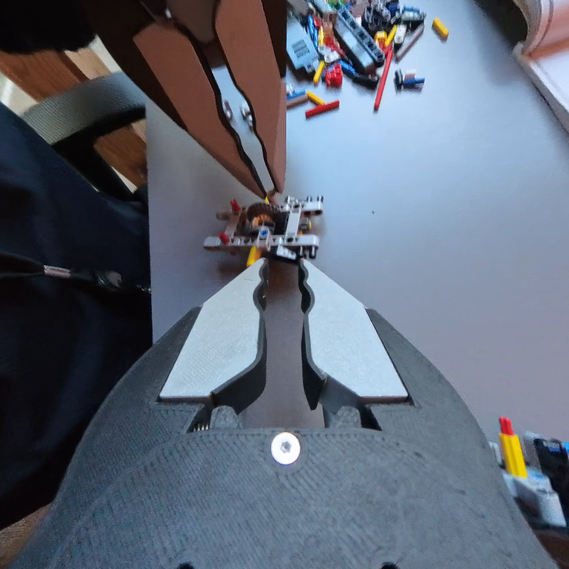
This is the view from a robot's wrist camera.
The open book @ (548,46) is at a depth of 0.182 meters.
Measured from the camera, the closer of point (381,220) and point (113,65) is point (381,220).
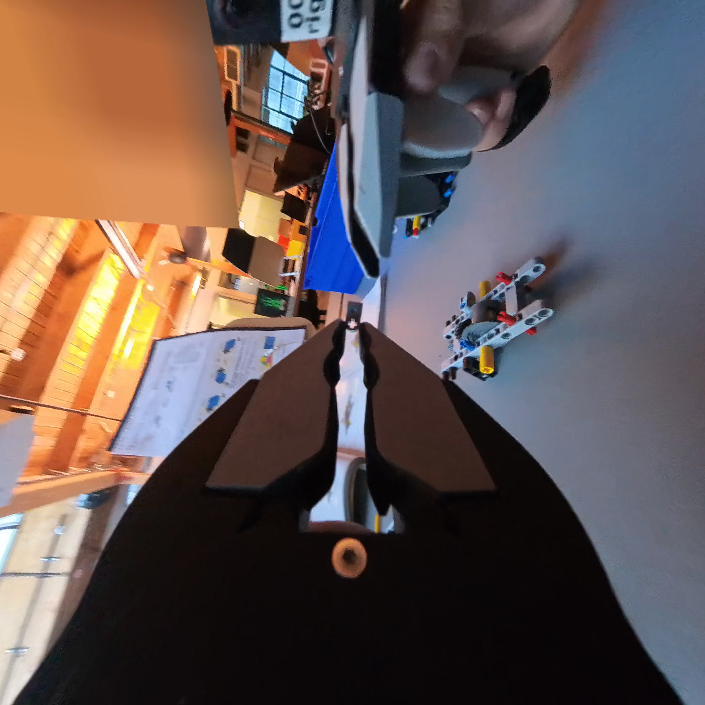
Point (445,242) is at a depth of 0.295 meters.
Measured from the camera, the closer of point (695,485) and point (101,390) is point (695,485).
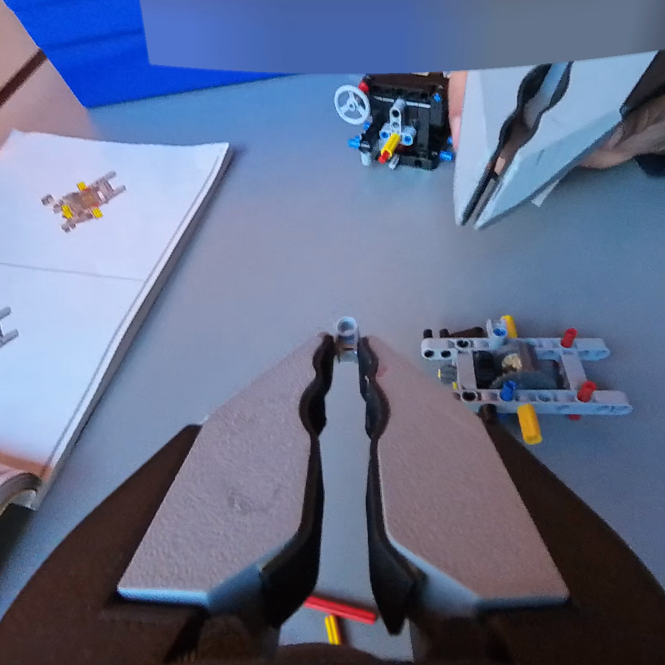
The white wheel @ (352,105) is at a depth of 0.298 meters.
Measured from the camera, the closer of the open instruction booklet @ (39,280) and the grey frame assembly @ (527,369) is the grey frame assembly.
